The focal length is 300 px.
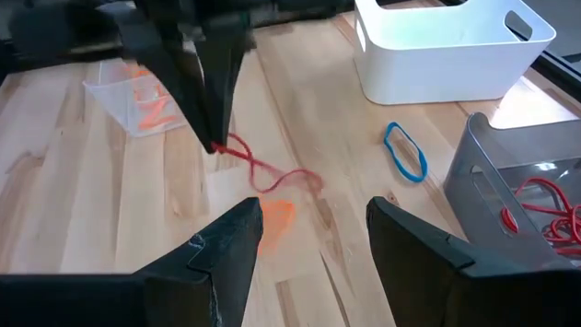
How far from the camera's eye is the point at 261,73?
0.423m

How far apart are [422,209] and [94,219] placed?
31.4 centimetres

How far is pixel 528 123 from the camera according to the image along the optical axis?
1.120ft

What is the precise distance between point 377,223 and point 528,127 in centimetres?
25.8

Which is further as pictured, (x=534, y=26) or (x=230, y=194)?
(x=534, y=26)

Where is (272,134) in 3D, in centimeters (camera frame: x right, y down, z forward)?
(-2.1, -3.4, 34.9)

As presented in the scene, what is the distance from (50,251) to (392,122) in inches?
14.62

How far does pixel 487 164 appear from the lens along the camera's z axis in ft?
0.710

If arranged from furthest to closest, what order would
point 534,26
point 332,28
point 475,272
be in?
point 332,28, point 534,26, point 475,272

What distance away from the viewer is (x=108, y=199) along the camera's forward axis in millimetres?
303

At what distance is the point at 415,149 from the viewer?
12.81 inches

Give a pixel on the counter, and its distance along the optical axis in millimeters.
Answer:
(72,200), 304 millimeters

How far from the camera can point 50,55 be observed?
16.6 cm

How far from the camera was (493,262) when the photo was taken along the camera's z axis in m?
0.063

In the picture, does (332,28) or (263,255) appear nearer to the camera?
(263,255)

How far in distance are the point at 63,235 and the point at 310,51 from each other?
1.254 feet

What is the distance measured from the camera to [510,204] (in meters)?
0.200

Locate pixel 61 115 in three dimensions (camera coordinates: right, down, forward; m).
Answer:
(-0.300, -0.063, 0.389)
